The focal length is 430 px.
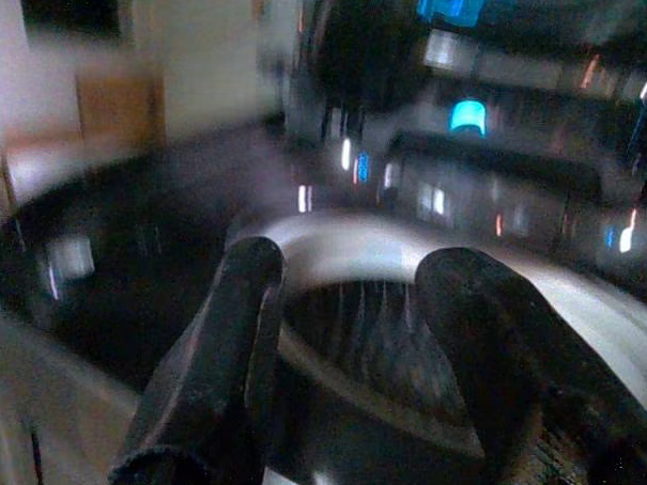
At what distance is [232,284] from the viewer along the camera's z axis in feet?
0.255

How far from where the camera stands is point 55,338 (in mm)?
225

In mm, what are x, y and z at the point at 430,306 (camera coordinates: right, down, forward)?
(23, 14, 95)

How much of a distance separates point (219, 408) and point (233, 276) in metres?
0.028

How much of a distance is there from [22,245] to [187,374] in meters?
0.255

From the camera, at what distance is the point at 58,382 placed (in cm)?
21.4

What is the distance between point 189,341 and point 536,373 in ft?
0.167

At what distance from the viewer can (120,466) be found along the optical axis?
5.9 cm

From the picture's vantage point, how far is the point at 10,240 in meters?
0.255

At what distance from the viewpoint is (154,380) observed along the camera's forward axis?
0.065m

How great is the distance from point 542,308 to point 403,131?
575 mm

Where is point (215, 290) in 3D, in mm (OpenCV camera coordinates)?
(-19, 9, 78)

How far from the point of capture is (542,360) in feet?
0.202

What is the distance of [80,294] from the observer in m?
0.259
